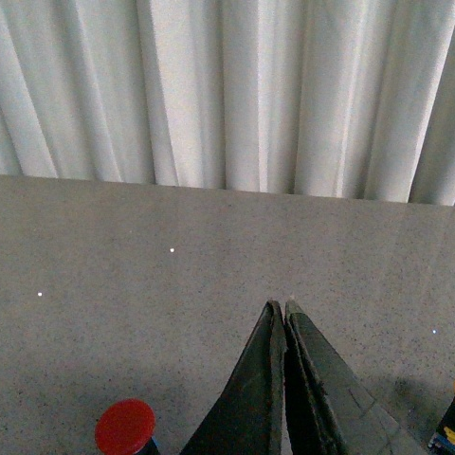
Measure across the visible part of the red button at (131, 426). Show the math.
Actual size ≈ 3.9 cm
Edge pixels: (96, 426), (154, 426)
Apparent size = 154 - 96 = 58 px
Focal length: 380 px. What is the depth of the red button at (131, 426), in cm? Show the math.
Depth = focal length · actual size / apparent size = 380 · 3.9 / 58 = 25.6 cm
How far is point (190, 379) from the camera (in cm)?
35.9
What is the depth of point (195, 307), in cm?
44.5
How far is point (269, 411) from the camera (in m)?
0.063
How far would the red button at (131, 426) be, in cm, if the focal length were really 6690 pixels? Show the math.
Depth = focal length · actual size / apparent size = 6690 · 3.9 / 58 = 449.8 cm
